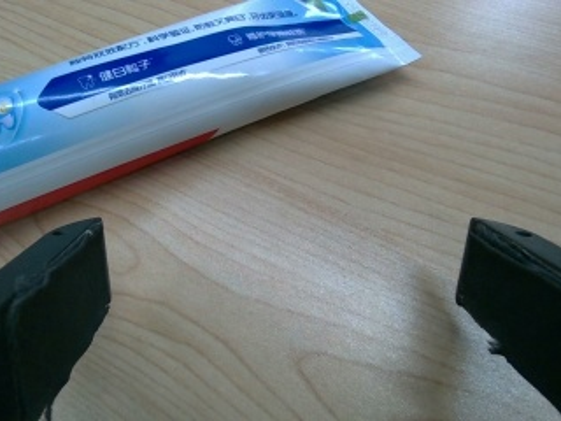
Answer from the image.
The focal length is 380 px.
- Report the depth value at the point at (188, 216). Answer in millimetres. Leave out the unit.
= 122
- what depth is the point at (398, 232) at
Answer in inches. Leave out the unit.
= 5
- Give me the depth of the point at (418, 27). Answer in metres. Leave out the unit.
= 0.16
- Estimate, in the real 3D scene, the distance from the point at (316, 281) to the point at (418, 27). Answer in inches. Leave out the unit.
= 5
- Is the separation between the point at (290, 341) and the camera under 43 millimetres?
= nope
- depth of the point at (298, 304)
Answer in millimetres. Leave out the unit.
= 110
